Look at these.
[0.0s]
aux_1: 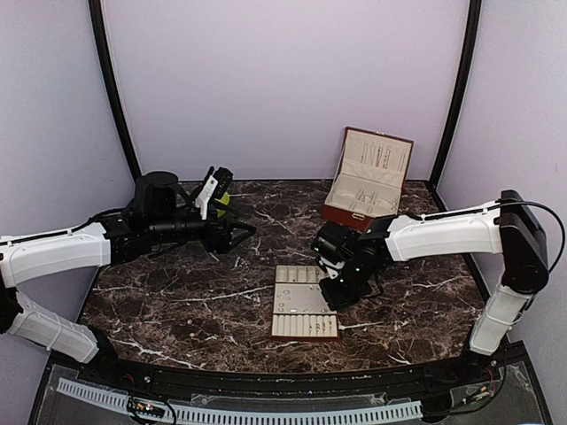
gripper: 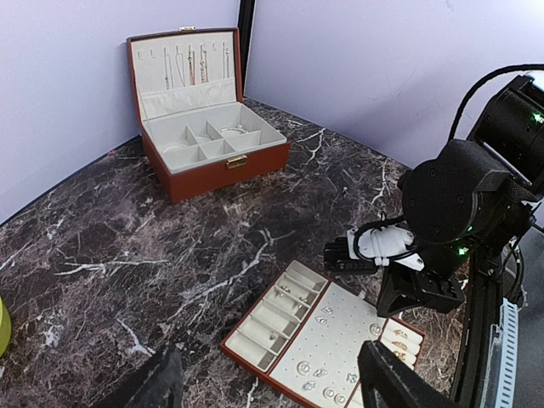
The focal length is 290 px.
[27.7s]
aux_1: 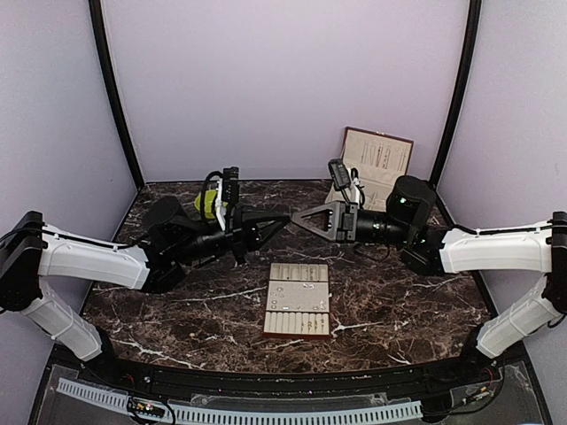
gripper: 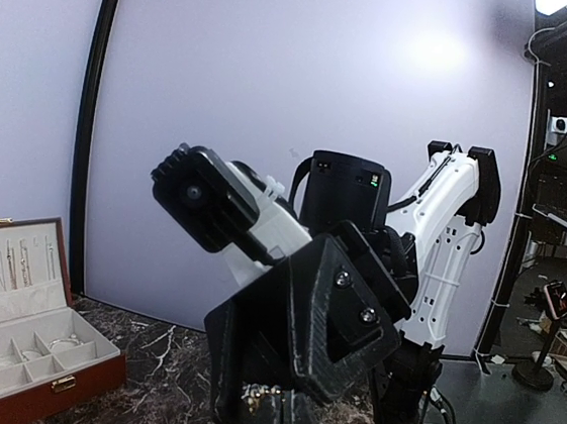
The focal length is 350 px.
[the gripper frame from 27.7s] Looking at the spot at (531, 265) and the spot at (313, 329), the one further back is the spot at (531, 265).
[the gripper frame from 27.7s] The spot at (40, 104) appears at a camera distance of 0.567 m.
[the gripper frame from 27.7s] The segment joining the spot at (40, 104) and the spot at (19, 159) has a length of 0.123 m.
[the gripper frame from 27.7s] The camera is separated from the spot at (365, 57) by 0.643 m.
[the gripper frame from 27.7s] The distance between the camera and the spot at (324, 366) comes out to 0.103 m.
